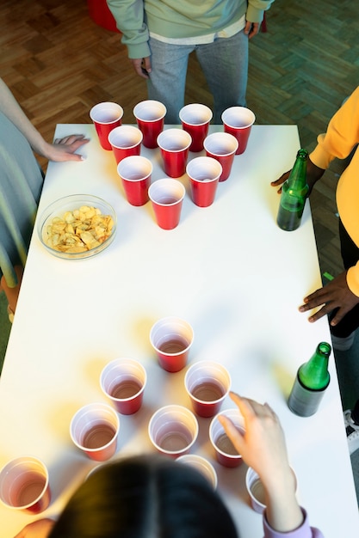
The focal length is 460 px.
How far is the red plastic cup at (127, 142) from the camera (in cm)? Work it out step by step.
Endpoints: (121, 125), (132, 156)
Actual size ≈ 9.3 cm
Apparent size = √((132 - 121)² + (156 - 125)²) = 33 px
Distance from the camera = focal length · actual size / apparent size = 460 · 9.3 / 33 = 129.6 cm
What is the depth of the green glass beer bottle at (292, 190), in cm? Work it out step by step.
Endpoints: (302, 148), (287, 231)
Actual size ≈ 21.1 cm
Apparent size = √((302 - 287)² + (231 - 148)²) = 84 px
Distance from the camera = focal length · actual size / apparent size = 460 · 21.1 / 84 = 115.5 cm
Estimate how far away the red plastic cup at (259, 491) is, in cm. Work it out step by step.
Endpoints: (245, 487), (297, 487)
Actual size ≈ 8.9 cm
Apparent size = 297 - 245 = 52 px
Distance from the camera = focal length · actual size / apparent size = 460 · 8.9 / 52 = 78.7 cm
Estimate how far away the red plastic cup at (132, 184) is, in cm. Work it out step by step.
Endpoints: (134, 155), (134, 206)
Actual size ≈ 13.6 cm
Apparent size = 206 - 155 = 51 px
Distance from the camera = focal length · actual size / apparent size = 460 · 13.6 / 51 = 122.7 cm
